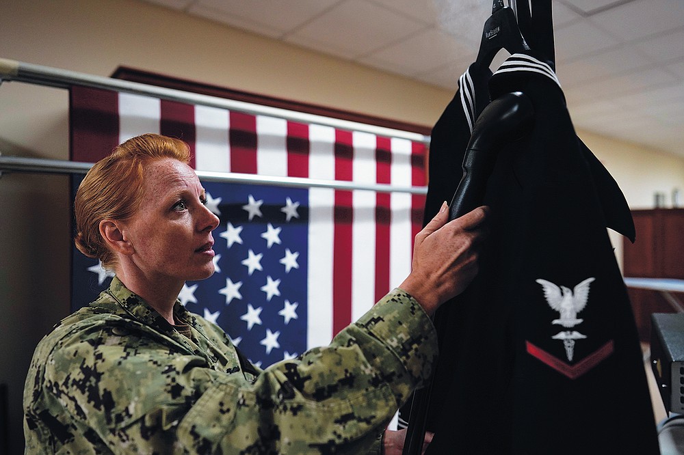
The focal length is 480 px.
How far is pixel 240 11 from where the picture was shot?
2.52 metres

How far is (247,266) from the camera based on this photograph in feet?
5.72

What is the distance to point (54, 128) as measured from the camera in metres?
2.09

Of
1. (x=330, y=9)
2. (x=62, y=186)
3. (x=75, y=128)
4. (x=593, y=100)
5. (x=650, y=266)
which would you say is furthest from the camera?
(x=650, y=266)

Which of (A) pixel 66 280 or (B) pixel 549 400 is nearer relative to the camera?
(B) pixel 549 400

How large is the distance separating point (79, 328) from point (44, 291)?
1.46m

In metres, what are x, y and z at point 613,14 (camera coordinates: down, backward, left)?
(-1.20, -2.69, -1.53)

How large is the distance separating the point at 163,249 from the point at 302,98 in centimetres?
227

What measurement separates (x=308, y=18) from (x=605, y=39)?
193 centimetres

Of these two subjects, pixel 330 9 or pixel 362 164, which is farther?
pixel 330 9

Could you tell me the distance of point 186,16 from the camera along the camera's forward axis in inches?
99.7

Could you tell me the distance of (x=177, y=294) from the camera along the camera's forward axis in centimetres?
99

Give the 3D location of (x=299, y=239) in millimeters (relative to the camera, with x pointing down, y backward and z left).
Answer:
(47, -1882, 166)

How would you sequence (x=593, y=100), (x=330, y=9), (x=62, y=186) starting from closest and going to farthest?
1. (x=62, y=186)
2. (x=330, y=9)
3. (x=593, y=100)

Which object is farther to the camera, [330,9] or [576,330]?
[330,9]

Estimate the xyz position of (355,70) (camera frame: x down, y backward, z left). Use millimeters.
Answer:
(-1093, -3311, -92)

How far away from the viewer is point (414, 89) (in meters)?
3.73

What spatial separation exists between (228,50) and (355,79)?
953 mm

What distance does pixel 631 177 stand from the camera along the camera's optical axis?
6.49 metres

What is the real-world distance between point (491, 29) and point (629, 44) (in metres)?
3.05

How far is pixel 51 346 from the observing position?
0.74 meters

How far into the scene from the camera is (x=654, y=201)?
713cm

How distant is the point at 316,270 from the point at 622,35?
256 centimetres
